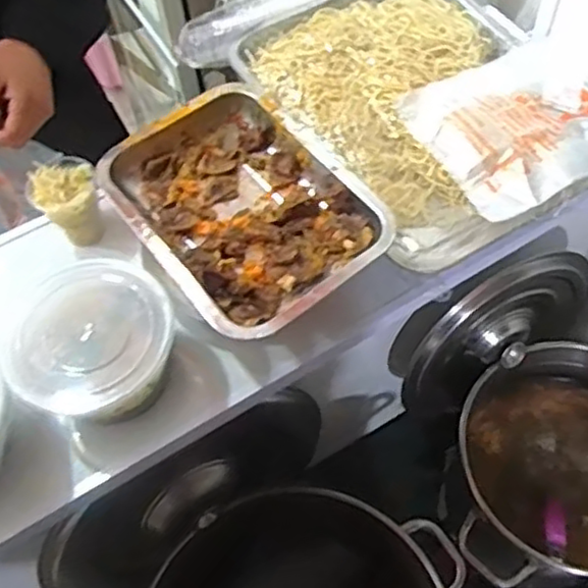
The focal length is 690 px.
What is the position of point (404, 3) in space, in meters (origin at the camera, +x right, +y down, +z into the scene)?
(0.130, -0.343, 0.805)

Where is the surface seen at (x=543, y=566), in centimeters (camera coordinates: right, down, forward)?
(31.9, 34.8, 87.5)

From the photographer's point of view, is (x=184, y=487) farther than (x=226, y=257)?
Yes

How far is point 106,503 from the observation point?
2.349 ft

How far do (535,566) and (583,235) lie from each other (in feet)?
1.669

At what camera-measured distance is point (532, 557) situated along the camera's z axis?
2.878 ft

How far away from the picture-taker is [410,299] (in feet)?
2.164

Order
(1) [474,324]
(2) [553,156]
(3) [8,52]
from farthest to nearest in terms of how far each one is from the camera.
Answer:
(1) [474,324]
(3) [8,52]
(2) [553,156]

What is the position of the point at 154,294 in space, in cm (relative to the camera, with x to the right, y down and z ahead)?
(-11.6, 0.0, 58.3)

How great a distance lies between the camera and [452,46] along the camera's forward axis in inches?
30.12

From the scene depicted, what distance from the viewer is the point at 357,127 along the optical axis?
728mm

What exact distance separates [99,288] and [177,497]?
311 mm

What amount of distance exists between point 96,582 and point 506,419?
1.991 ft

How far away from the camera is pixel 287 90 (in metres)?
0.748

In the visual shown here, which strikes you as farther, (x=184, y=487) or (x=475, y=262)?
(x=184, y=487)

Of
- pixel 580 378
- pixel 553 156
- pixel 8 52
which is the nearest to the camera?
pixel 553 156

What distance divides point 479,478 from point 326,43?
2.083 ft

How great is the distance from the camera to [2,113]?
72.4 cm

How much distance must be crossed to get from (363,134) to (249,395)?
302 millimetres

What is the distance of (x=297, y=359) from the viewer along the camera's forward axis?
643 millimetres

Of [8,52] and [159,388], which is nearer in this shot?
[159,388]

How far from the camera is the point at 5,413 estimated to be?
0.540 metres

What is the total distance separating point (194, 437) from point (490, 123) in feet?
1.379
